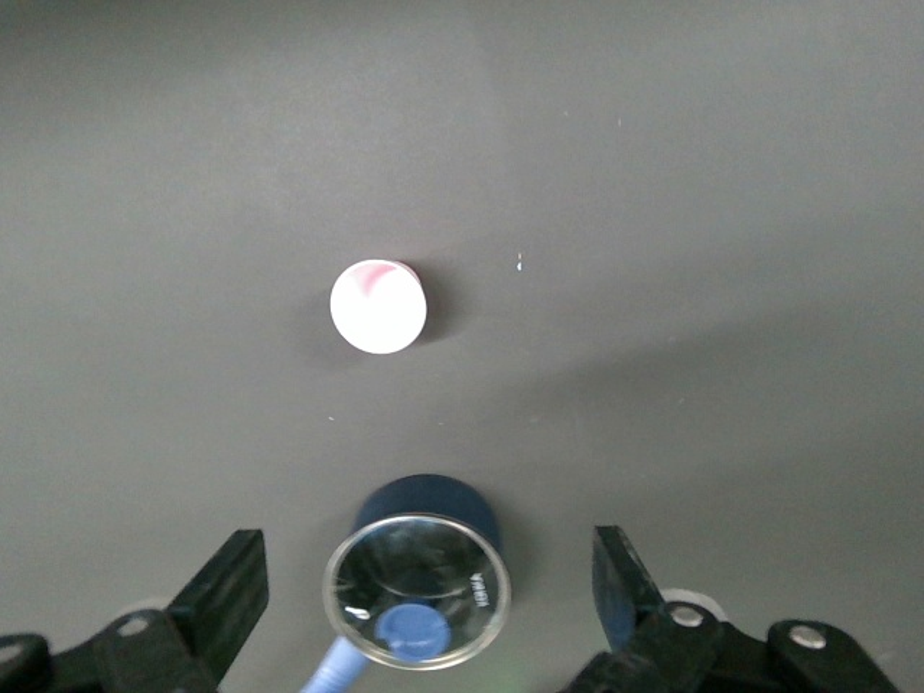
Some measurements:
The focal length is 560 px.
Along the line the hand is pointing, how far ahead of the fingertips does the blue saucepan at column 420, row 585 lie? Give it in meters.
around 0.331 meters

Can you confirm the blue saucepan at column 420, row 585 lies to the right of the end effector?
no

